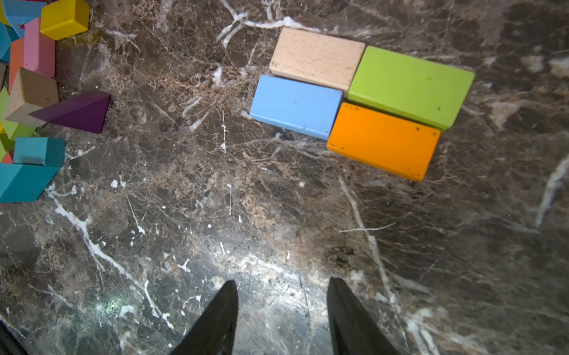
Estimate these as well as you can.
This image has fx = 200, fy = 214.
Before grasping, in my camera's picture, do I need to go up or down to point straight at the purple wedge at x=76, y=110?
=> Up
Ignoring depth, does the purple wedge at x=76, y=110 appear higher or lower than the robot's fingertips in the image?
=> Higher
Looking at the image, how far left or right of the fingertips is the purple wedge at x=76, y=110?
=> Left by 19.9 cm
